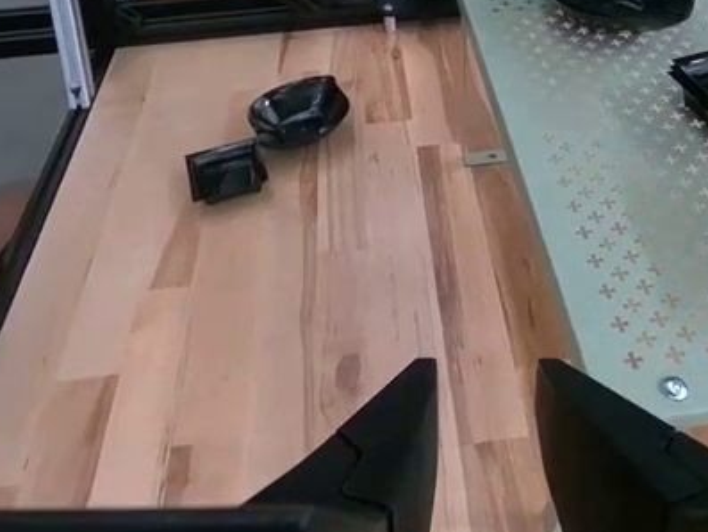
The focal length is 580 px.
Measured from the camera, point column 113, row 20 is 26.6 inches away.
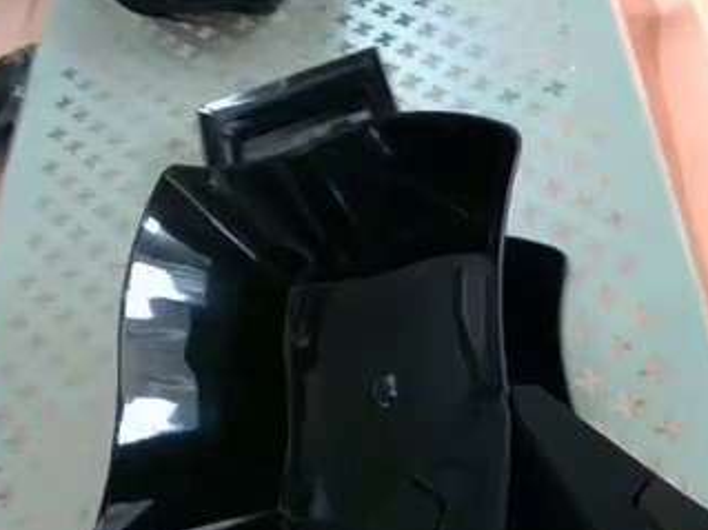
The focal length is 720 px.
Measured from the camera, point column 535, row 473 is 3.1 inches away.
